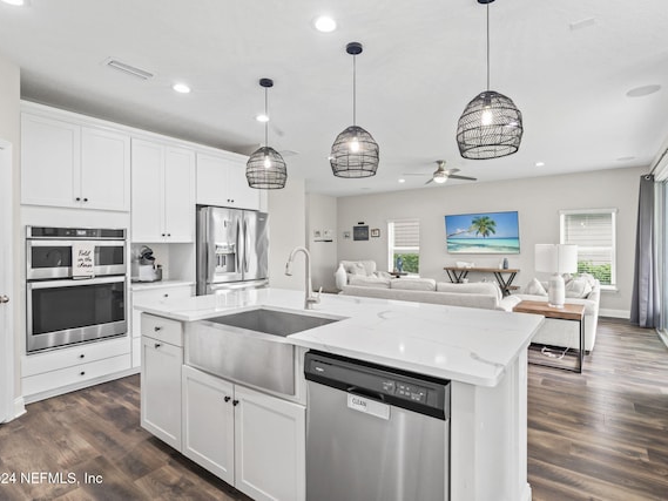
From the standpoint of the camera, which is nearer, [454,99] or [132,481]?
[132,481]

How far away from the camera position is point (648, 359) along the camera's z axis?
3.98 metres

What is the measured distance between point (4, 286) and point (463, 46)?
3.69 meters

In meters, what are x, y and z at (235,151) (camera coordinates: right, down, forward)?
(-1.41, -1.42, 5.35)

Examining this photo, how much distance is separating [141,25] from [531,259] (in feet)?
24.2

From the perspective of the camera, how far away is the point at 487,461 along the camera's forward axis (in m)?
1.26

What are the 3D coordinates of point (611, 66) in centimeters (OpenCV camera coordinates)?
(214, -142, 275)

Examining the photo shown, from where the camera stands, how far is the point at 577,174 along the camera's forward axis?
678cm

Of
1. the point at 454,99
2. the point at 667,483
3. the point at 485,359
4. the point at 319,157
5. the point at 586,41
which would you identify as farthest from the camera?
the point at 319,157

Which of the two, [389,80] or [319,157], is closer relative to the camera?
[389,80]

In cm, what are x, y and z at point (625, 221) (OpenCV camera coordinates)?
(521, -52, 637)

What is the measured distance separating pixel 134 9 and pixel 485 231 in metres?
7.25

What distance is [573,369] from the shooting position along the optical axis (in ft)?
12.2

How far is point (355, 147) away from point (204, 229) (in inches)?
102

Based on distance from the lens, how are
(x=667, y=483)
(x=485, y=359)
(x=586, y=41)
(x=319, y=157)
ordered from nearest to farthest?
(x=485, y=359), (x=667, y=483), (x=586, y=41), (x=319, y=157)

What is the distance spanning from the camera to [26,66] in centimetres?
290

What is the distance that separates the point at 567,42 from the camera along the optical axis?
2.43 m

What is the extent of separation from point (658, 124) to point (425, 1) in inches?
149

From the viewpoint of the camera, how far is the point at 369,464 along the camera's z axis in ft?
4.41

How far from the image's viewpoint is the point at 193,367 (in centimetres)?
209

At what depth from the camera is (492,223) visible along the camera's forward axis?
7.72 metres

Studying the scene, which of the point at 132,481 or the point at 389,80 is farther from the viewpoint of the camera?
the point at 389,80

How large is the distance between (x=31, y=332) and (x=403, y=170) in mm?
5605
